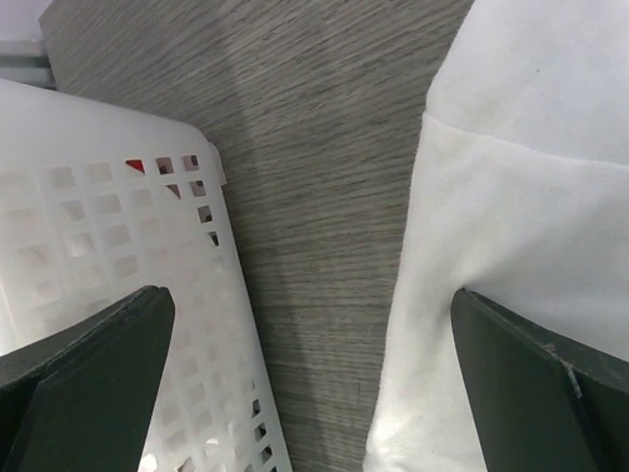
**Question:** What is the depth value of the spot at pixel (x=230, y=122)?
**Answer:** About 20.9 cm.

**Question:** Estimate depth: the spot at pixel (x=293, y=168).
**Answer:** I'd say 19.0 cm.

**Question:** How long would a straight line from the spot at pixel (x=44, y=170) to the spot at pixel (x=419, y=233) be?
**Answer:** Around 11.0 cm, point to point.

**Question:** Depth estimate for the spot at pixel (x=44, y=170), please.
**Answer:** Roughly 14.1 cm from the viewpoint.

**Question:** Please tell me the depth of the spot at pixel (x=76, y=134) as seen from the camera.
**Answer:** Depth: 15.6 cm.

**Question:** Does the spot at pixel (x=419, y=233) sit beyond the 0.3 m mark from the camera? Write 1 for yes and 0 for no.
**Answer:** 0

